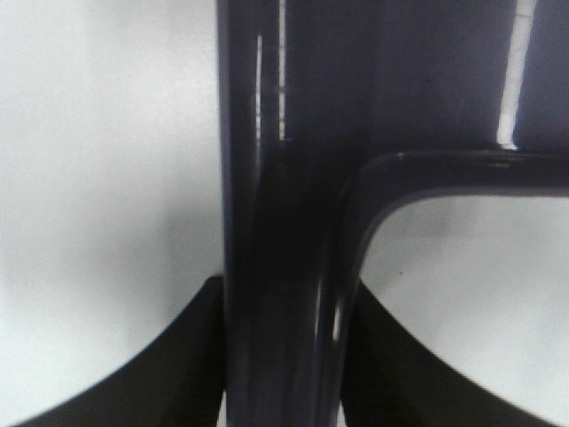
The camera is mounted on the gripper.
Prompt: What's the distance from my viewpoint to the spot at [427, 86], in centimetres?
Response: The spot at [427, 86] has a depth from the camera of 10.0cm.

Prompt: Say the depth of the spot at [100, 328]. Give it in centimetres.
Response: The range from the camera to the spot at [100, 328] is 11.3cm.

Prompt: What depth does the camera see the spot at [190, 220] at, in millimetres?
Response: From the viewpoint of this photo, the spot at [190, 220] is 102mm away.

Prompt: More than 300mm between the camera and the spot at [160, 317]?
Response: no

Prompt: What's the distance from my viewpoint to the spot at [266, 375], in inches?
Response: The spot at [266, 375] is at a depth of 4.5in.

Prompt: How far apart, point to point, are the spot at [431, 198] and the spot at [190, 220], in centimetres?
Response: The direct distance between the spot at [431, 198] and the spot at [190, 220] works out to 5.8cm.

